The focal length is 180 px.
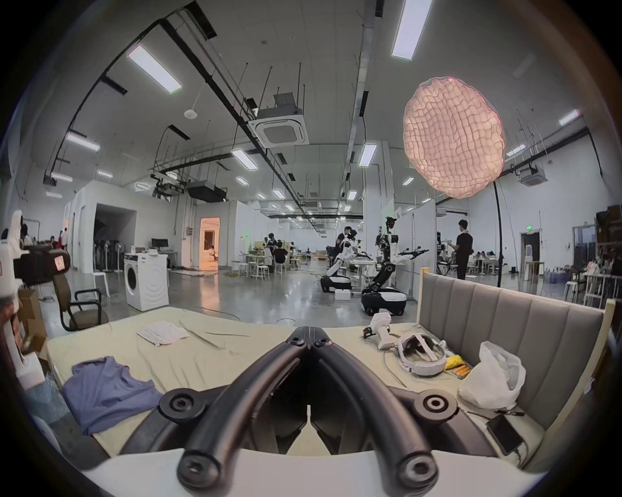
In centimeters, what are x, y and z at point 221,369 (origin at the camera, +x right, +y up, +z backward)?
(-36.4, -48.9, -58.1)

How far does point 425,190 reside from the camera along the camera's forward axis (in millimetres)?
8305

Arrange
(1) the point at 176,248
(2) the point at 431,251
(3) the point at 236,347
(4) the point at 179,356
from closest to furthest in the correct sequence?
1. (4) the point at 179,356
2. (3) the point at 236,347
3. (2) the point at 431,251
4. (1) the point at 176,248

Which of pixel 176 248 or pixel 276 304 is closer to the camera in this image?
pixel 276 304

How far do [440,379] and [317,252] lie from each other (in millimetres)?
7471

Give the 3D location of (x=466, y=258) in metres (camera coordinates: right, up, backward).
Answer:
(3.403, -0.218, -3.103)

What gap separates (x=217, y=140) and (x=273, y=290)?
598.7 centimetres

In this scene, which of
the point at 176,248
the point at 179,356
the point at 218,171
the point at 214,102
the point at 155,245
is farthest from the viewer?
the point at 218,171

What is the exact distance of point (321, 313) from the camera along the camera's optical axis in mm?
2795

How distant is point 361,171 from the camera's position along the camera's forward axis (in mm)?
6799

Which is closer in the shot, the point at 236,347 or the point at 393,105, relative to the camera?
the point at 236,347

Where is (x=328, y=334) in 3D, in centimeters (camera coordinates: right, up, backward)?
(10.5, -51.4, -102.1)

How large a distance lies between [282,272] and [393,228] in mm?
5066

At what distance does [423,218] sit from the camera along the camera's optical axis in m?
2.819

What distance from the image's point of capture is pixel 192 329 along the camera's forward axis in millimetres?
878

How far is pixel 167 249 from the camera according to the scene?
253.43 inches

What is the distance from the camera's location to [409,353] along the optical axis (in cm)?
70.8

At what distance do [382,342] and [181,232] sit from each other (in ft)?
27.837

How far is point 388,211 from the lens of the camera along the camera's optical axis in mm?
3997

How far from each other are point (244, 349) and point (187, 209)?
326.15 inches

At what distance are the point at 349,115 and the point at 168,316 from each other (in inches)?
252.52

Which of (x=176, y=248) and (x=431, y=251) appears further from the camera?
(x=176, y=248)

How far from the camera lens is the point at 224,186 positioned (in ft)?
25.004
